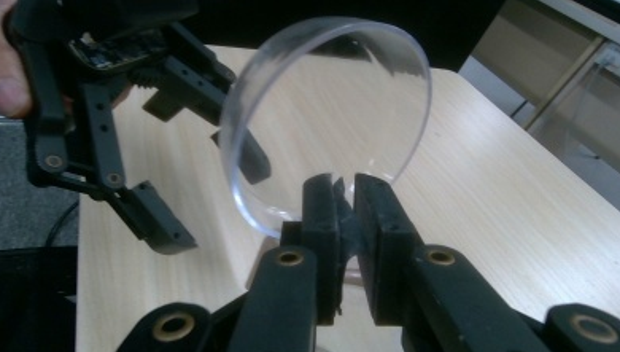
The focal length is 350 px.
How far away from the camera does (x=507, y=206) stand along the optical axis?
387 mm

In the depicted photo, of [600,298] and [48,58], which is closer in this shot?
[48,58]

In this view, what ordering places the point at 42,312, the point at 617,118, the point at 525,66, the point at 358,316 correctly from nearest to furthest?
the point at 358,316
the point at 42,312
the point at 617,118
the point at 525,66

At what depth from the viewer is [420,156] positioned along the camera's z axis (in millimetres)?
407

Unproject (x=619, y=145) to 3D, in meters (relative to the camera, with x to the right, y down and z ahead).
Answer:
(1.008, -0.099, 1.116)

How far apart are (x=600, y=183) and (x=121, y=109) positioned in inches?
57.63

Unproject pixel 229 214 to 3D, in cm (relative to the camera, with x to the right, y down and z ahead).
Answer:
(-6.2, 3.0, 26.8)

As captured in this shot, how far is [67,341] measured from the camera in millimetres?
289

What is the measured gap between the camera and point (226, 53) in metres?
0.47

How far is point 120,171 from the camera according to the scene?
15.1 centimetres

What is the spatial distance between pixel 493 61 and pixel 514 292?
4.810 feet

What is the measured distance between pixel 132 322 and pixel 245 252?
8.1 cm

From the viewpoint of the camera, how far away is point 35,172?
13.2 centimetres

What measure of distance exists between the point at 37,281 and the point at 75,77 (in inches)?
10.82

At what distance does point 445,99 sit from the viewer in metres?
0.55

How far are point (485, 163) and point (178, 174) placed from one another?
0.37 metres

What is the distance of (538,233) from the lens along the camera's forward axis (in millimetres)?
368

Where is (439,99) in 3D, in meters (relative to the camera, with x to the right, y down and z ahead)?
(0.205, -0.121, 0.546)

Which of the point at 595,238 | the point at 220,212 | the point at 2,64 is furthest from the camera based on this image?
the point at 595,238

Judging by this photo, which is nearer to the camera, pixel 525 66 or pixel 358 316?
pixel 358 316

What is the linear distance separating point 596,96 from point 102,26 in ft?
4.83

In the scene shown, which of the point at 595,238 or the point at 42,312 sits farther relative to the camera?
the point at 595,238

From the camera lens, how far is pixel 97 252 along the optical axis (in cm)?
21.7
